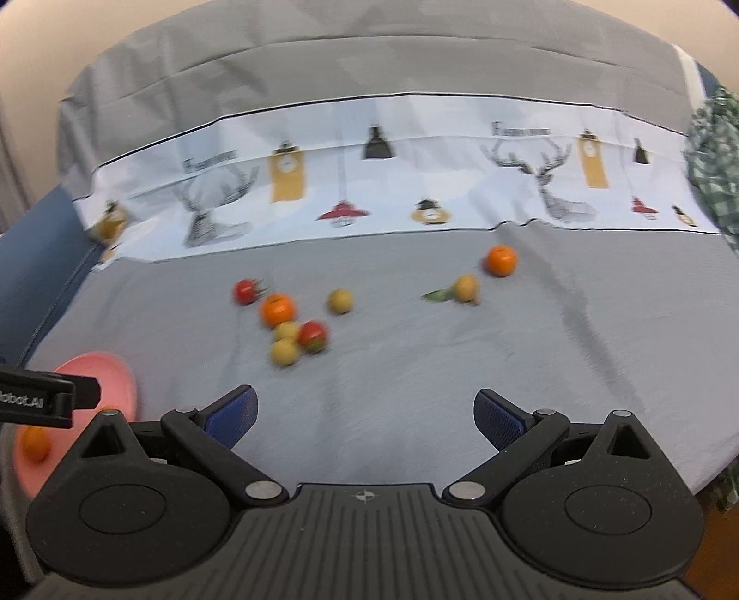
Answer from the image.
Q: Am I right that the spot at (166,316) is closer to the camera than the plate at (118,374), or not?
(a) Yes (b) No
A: (b) No
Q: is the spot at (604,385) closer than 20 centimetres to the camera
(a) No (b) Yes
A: (a) No
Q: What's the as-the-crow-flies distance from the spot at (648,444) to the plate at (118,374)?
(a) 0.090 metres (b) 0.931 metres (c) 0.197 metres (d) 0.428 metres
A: (d) 0.428 metres
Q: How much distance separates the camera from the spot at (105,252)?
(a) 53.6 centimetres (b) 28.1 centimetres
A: (a) 53.6 centimetres
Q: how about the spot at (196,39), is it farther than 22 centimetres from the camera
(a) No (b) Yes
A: (b) Yes
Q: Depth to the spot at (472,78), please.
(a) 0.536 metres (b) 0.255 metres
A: (a) 0.536 metres
